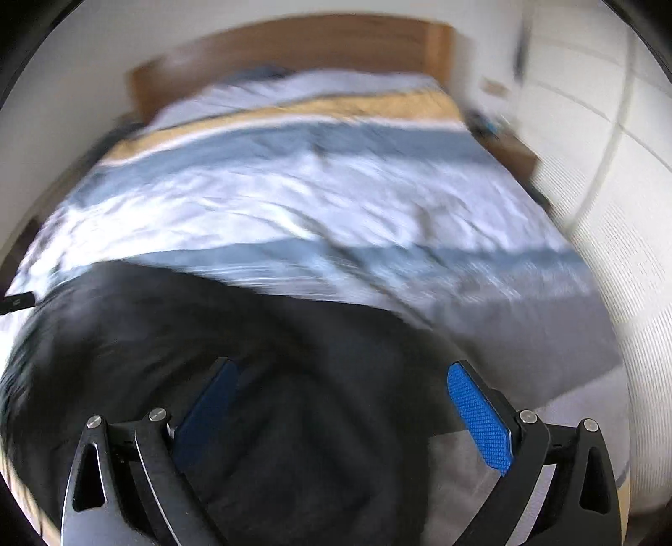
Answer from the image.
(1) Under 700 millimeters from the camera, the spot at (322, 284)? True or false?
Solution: true
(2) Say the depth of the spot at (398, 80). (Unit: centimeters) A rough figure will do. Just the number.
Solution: 88
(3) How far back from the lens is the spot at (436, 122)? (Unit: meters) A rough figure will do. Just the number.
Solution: 0.81
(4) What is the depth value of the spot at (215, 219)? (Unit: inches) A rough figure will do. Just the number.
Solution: 16
